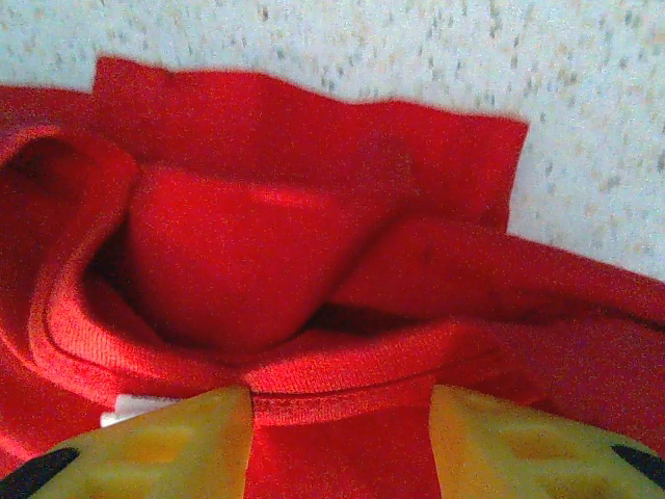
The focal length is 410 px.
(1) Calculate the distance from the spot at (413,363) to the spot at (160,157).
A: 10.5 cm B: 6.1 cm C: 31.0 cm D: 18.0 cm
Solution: A: 10.5 cm
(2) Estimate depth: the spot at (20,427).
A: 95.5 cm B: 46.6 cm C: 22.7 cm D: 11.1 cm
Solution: D: 11.1 cm
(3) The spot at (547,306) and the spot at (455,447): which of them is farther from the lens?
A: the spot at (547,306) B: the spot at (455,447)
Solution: A: the spot at (547,306)
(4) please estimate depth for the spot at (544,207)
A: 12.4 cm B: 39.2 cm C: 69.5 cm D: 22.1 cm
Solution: A: 12.4 cm
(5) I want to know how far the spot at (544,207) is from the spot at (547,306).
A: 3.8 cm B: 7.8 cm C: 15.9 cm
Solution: A: 3.8 cm
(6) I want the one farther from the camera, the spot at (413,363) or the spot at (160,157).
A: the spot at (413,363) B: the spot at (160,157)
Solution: B: the spot at (160,157)
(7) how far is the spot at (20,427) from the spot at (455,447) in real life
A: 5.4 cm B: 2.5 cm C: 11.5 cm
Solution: C: 11.5 cm
